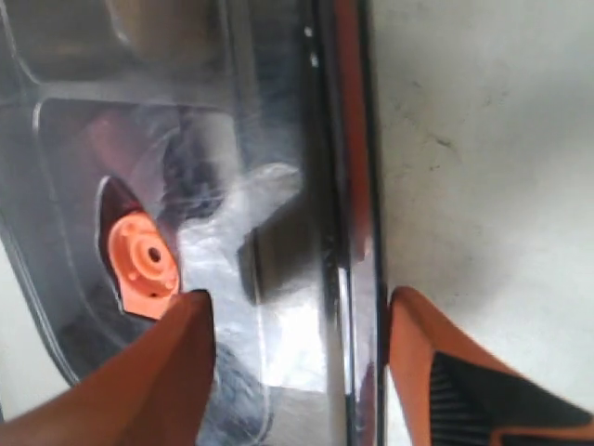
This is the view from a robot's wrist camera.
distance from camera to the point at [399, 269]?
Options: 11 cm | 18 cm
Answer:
18 cm
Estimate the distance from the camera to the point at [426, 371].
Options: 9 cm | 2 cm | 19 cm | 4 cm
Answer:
9 cm
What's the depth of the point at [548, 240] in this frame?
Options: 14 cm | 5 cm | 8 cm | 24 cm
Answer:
14 cm
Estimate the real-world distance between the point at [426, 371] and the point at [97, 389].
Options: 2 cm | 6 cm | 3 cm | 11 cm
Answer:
6 cm
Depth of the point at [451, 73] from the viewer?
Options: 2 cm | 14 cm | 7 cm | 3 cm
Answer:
14 cm
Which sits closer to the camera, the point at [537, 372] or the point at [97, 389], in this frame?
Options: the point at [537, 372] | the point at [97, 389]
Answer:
the point at [97, 389]
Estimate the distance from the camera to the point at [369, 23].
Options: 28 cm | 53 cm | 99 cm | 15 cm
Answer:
15 cm
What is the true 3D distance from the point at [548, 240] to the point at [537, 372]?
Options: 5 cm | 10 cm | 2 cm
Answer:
5 cm
